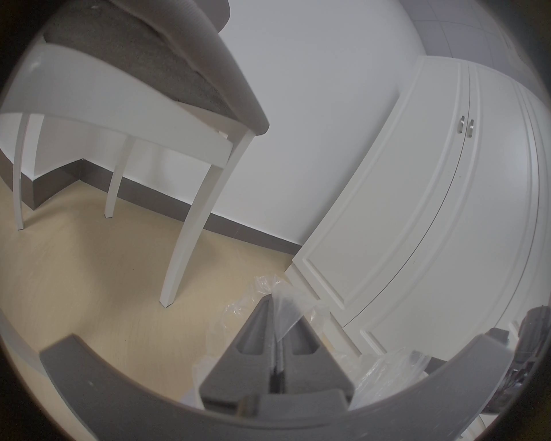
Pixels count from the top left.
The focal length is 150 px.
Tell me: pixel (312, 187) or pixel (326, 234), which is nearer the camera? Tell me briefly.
It looks like pixel (326, 234) is nearer.
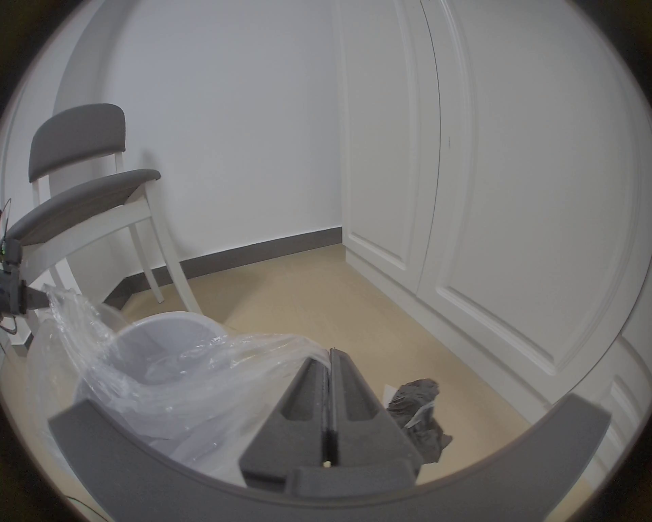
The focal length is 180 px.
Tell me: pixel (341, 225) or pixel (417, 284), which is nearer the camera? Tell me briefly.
It looks like pixel (417, 284) is nearer.
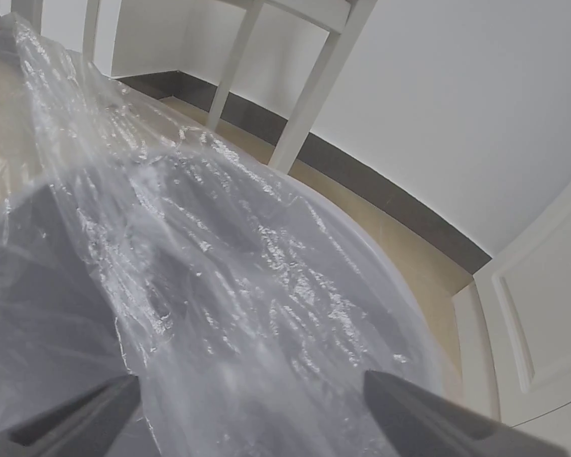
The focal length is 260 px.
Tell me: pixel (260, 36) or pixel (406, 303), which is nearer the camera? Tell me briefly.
It looks like pixel (406, 303) is nearer.
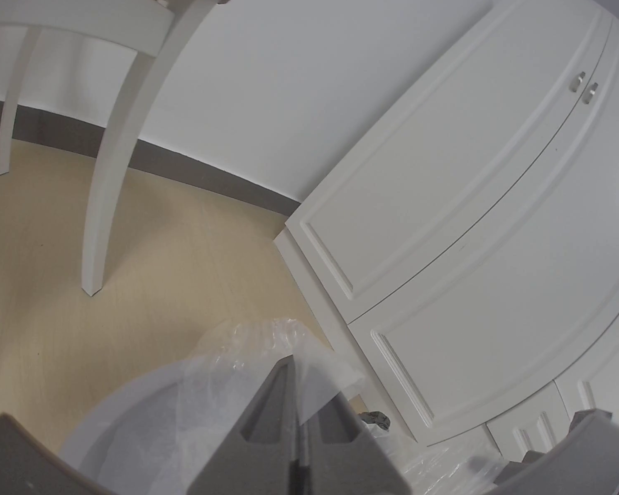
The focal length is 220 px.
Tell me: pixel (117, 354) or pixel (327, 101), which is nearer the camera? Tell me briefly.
It looks like pixel (117, 354) is nearer.
